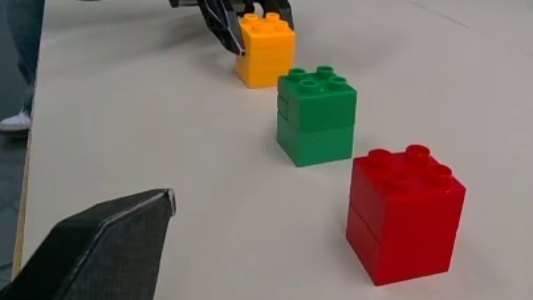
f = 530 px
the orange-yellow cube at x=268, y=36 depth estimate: 33.8 cm
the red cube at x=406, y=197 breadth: 4.1 cm
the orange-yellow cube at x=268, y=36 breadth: 3.2 cm
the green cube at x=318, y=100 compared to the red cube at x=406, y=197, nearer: the red cube
